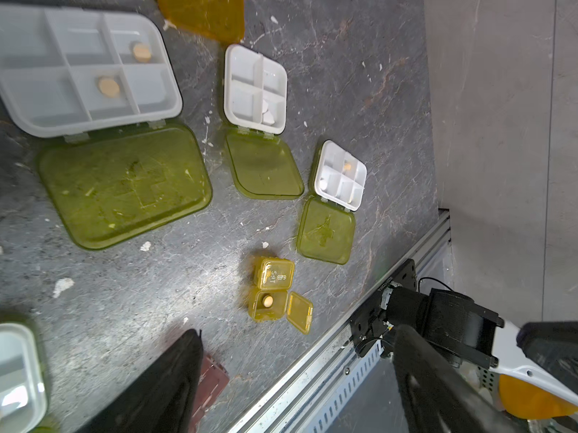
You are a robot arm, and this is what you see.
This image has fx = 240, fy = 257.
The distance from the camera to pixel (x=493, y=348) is 29.4 centimetres.
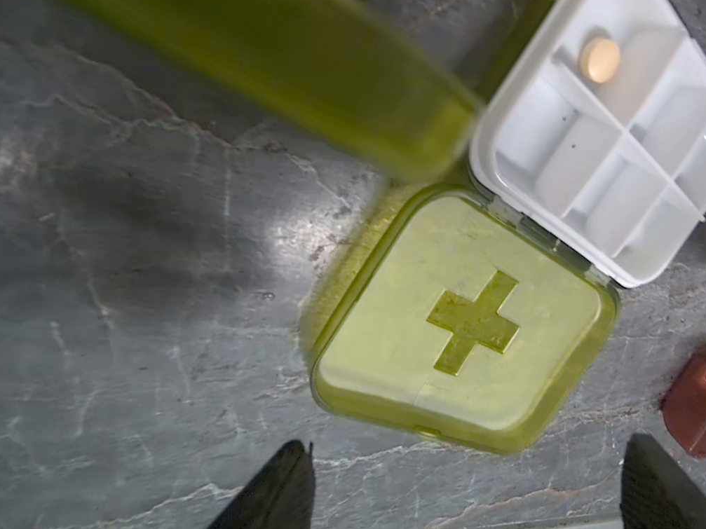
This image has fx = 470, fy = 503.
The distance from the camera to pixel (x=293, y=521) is 9.6 centimetres.
